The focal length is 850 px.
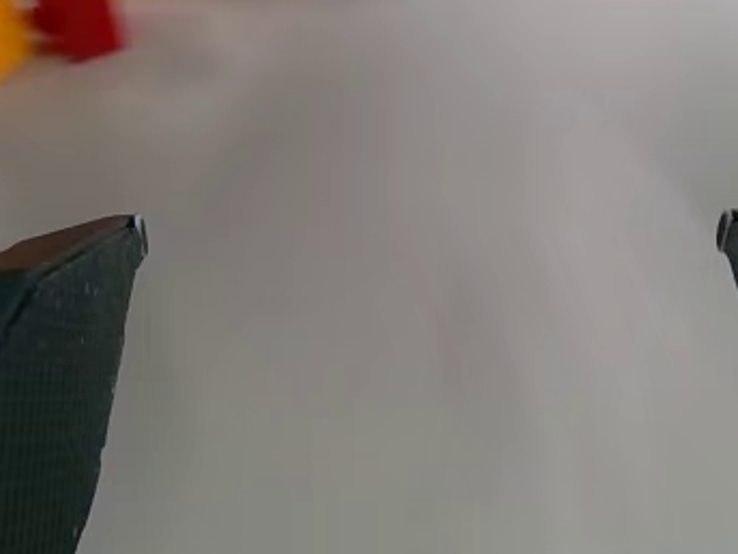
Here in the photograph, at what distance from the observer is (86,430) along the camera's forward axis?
0.085 m

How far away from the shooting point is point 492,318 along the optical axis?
0.632 feet

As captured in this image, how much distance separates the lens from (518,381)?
0.180 meters

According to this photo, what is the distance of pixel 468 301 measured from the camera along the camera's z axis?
19.6 centimetres

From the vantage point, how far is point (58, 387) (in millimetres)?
78

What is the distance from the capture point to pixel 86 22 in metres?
0.264

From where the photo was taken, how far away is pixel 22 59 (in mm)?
272

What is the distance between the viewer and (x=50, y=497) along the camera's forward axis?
0.249 ft
